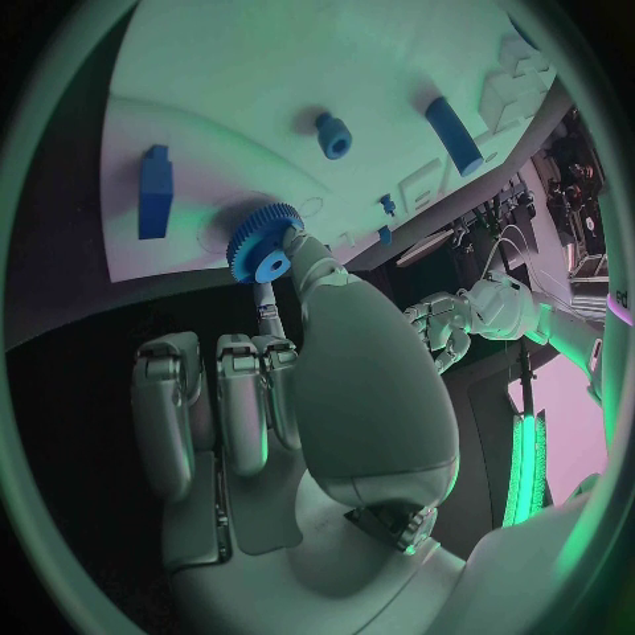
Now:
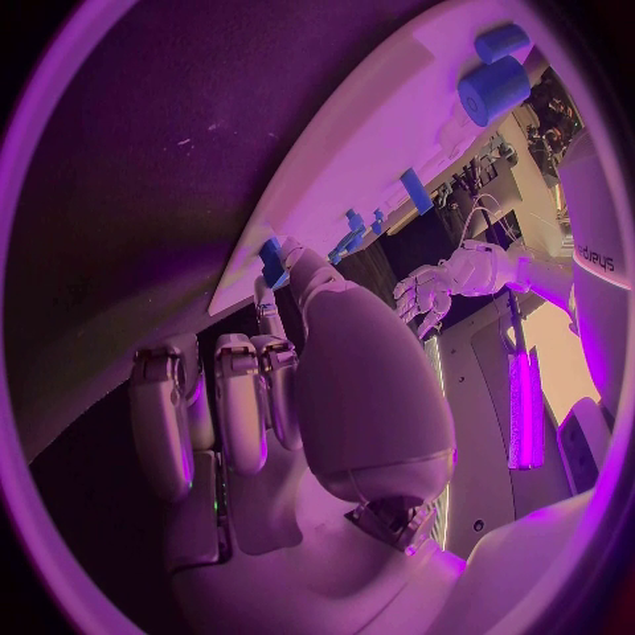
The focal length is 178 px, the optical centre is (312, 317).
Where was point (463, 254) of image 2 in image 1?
[488, 287]
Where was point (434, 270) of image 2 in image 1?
[453, 300]
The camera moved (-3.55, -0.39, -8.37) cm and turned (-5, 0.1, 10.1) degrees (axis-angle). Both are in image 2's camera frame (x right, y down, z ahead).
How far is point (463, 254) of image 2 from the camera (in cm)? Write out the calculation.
Same point in image 1: (488, 287)
Lens distortion: too large to triangulate
Estimated depth ≈ 31.1 cm
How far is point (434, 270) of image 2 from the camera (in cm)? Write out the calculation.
Same point in image 1: (453, 300)
Lens distortion: too large to triangulate
Estimated depth ≈ 36.7 cm
